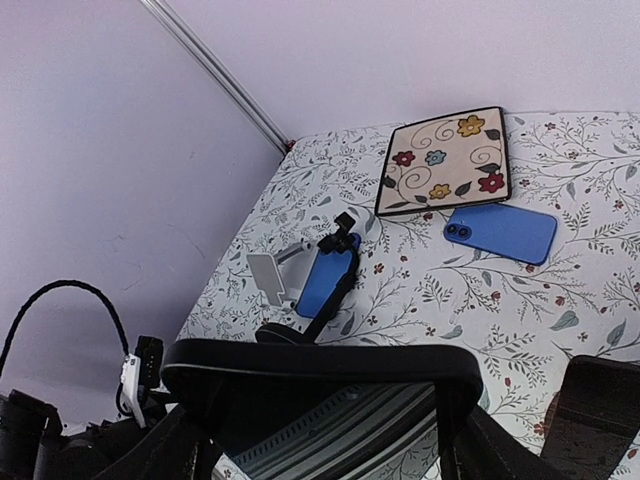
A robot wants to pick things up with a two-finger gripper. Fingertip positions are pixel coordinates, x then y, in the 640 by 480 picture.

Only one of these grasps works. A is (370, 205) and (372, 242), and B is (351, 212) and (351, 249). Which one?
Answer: B

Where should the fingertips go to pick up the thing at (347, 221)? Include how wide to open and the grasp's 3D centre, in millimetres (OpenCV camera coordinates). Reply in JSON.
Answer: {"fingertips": [[311, 249], [360, 221]], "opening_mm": 87, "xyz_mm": [22, -4, 508]}

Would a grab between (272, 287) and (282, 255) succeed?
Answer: Yes

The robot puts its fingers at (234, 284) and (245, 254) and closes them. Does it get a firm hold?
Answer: No

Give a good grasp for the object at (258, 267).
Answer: [[249, 274], [290, 260]]

